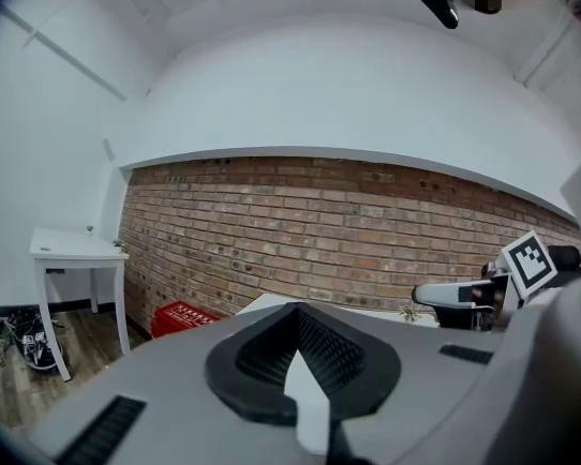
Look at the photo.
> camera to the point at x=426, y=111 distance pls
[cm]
I'd say 51.8 centimeters.
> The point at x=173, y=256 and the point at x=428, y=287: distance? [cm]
Looks like 121.2 centimeters.
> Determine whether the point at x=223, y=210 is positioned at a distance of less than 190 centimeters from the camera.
Yes
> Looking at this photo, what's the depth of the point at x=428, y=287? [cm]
Somewhere near 17.3 centimeters.
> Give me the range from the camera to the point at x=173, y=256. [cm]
Roughly 92.5 centimeters from the viewpoint.
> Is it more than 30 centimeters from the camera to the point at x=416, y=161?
Yes
